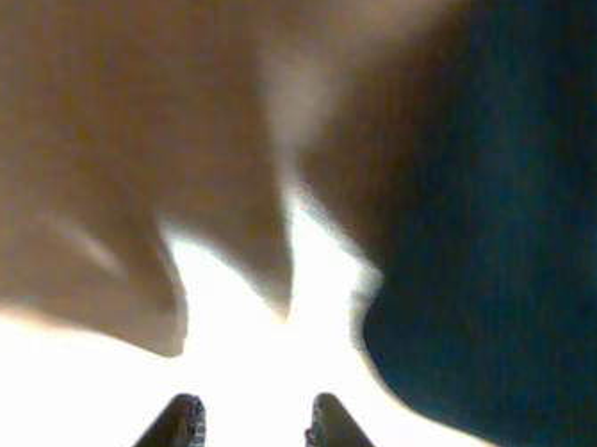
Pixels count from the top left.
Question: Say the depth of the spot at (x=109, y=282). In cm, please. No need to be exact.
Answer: 10 centimeters

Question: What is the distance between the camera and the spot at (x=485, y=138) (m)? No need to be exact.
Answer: 0.10 meters

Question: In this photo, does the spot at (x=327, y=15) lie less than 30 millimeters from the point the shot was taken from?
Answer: no

